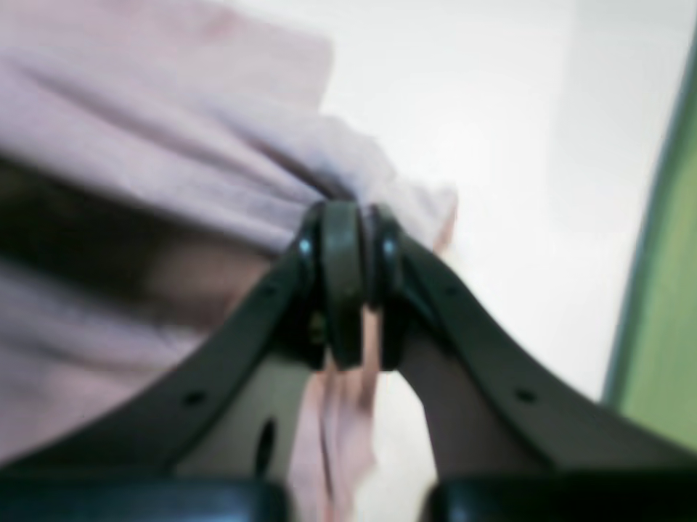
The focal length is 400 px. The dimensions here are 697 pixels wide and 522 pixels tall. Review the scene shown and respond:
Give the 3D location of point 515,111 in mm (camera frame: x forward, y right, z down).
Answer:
(250, 107, -96)

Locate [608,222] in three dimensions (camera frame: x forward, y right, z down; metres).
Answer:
(0.261, 0.176, -0.026)

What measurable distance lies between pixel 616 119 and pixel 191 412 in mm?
325

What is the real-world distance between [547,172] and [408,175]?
3.90 inches

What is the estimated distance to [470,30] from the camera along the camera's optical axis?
0.246 m

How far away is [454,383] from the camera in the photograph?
0.069 metres

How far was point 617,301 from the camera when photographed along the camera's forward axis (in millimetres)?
258

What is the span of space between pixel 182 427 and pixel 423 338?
4.8cm

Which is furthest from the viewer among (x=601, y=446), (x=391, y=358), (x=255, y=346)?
(x=391, y=358)

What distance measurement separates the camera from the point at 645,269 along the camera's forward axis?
10.42 inches

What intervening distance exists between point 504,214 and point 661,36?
0.208 metres

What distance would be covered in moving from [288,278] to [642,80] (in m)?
0.328

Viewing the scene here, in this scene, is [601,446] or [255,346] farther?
[255,346]

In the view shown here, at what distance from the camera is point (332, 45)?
8.71 inches

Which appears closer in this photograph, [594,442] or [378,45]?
[594,442]

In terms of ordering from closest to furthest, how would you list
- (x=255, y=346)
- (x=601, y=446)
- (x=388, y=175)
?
(x=601, y=446)
(x=255, y=346)
(x=388, y=175)

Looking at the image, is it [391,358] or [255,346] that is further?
[391,358]

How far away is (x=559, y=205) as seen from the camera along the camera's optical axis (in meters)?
0.252

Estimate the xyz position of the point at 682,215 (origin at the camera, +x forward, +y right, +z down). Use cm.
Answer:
(27.5, 24.0, -3.3)

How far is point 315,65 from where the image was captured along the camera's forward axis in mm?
217

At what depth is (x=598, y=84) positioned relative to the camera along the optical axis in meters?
0.270

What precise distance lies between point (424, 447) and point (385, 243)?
0.540 feet

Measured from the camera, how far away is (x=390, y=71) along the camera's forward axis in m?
0.228
